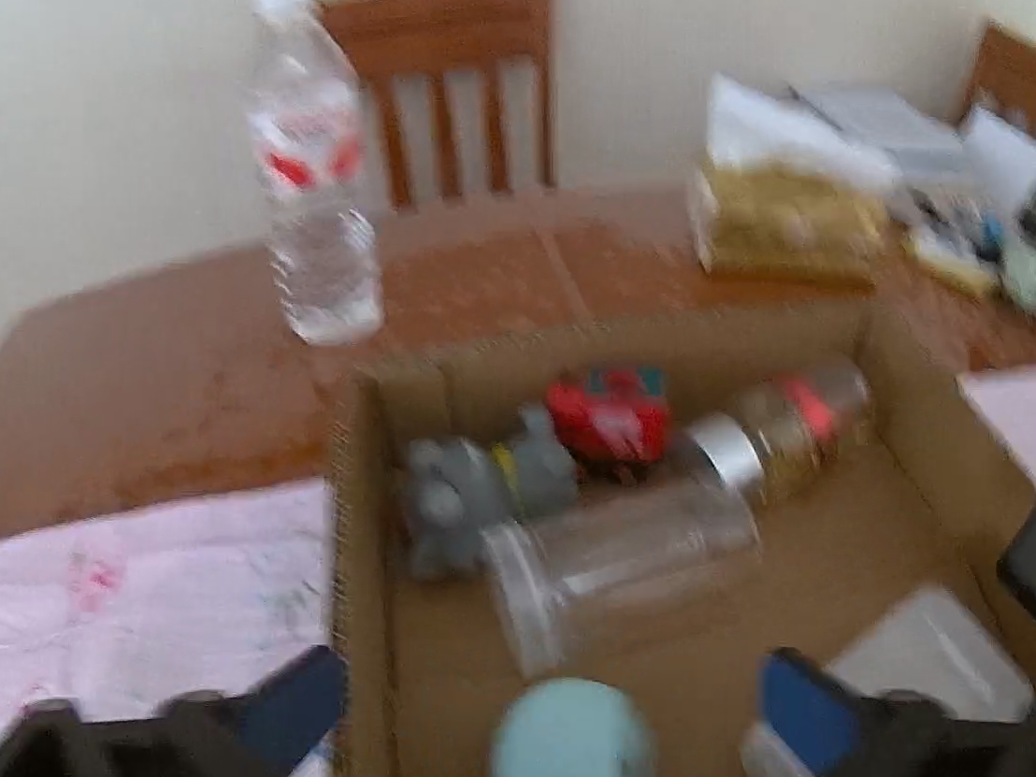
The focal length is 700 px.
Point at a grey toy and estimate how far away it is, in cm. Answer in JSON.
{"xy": [460, 488], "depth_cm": 25.0}
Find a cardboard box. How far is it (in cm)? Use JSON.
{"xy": [928, 505], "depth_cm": 28.5}
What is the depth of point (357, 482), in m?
0.244
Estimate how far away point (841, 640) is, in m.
0.246
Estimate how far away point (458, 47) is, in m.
0.903
